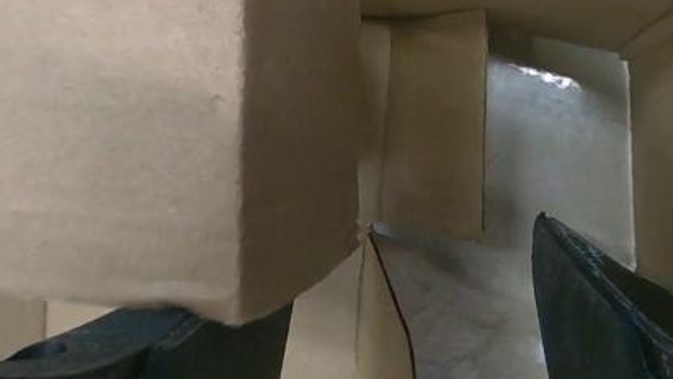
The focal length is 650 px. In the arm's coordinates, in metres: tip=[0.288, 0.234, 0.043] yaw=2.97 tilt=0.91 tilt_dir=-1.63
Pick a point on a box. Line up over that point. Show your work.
Box: pixel (144, 107)
Going straight down, the gripper lands at: (423, 222)
Gap right in the image ≈ -0.026 m
Gap up in the image ≈ 0.023 m
Image right, in the arm's axes = (cos(yaw), sin(yaw)) = (cos(2.97), sin(2.97)) = (-0.985, 0.171)
Image up, in the arm's axes = (-sin(yaw), cos(yaw)) = (-0.171, -0.985)
Move = gap right × image right + gap up × image up = -0.026 × (-0.985, 0.171) + 0.023 × (-0.171, -0.985) = (0.022, -0.027) m
Target = tip + move = (0.288, 0.234) + (0.022, -0.027) = (0.310, 0.207) m
Distance to move = √(0.022² + (-0.027)²) = 0.035 m
Lined up before the move (within 0.02 m)? 0.035 ≥ 0.02, so no
